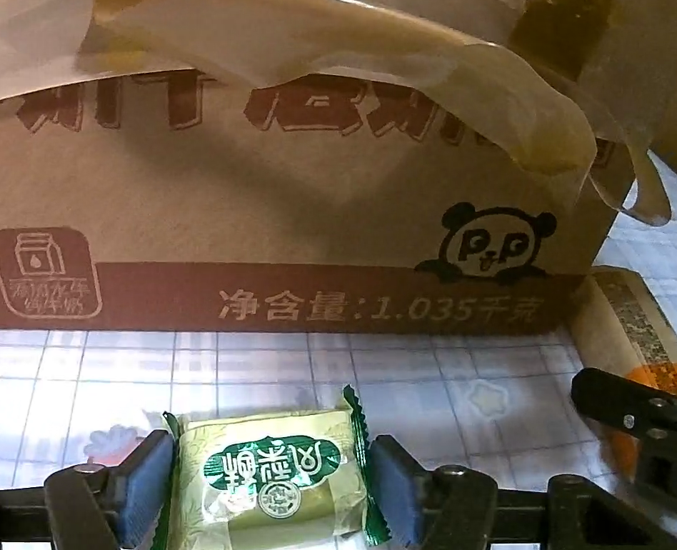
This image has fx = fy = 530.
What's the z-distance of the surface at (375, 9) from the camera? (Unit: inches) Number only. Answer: 4.3
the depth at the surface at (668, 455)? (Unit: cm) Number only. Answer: 12.2
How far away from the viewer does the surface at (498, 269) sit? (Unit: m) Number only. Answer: 0.176
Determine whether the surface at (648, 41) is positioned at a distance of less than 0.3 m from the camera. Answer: yes
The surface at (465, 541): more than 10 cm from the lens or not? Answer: no
